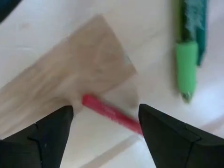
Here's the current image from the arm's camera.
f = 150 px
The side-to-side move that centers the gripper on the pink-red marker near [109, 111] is 0.2 cm to the right.
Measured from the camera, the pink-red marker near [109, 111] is 10.4 cm away.
